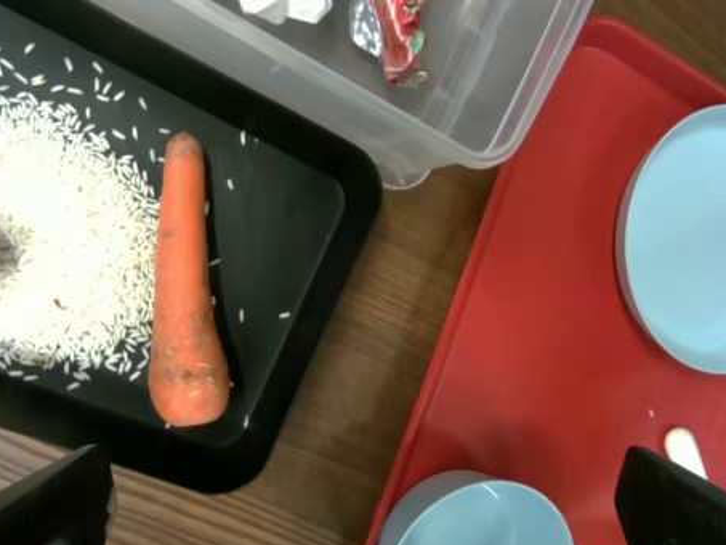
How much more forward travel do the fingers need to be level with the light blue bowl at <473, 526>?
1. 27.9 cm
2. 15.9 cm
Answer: 2. 15.9 cm
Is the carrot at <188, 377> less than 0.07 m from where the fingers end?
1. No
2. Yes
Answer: 1. No
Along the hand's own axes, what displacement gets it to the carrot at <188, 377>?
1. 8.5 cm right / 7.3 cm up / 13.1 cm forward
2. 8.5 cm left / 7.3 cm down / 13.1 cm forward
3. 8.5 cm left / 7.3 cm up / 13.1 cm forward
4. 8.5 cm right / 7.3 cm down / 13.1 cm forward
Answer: 2. 8.5 cm left / 7.3 cm down / 13.1 cm forward
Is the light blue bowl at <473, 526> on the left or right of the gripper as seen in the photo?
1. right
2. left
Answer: 1. right
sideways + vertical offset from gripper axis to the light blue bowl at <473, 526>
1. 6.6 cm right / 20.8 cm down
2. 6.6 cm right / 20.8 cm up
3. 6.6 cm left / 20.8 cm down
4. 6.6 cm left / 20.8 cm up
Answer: 1. 6.6 cm right / 20.8 cm down
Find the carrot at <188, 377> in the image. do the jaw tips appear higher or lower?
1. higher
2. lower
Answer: 2. lower
